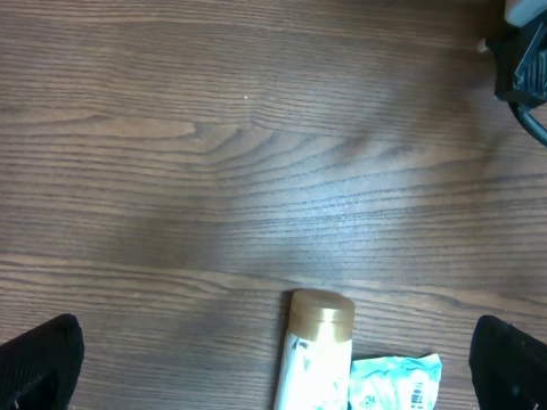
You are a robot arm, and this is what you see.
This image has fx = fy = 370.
Is the gold cap on the gripper's right or left side?

right

How far does the TCP still need to travel forward to reach the level of the gold cap?

~0.130 m

